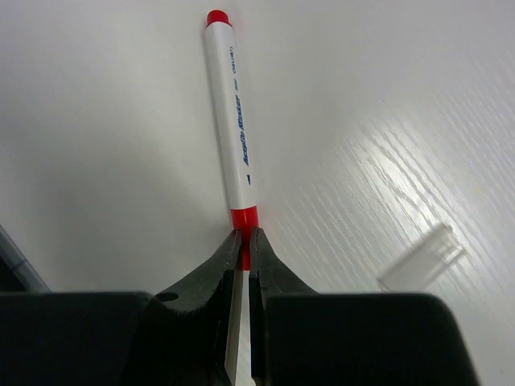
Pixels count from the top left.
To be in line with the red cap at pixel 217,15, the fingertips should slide 0.5 in left.
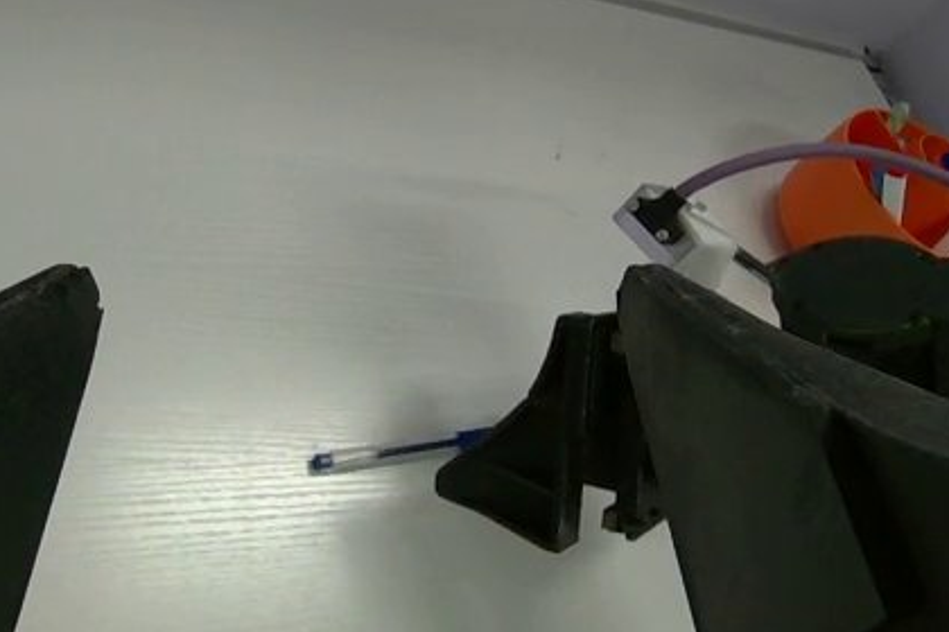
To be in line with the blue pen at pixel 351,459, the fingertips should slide 0.6 in left.
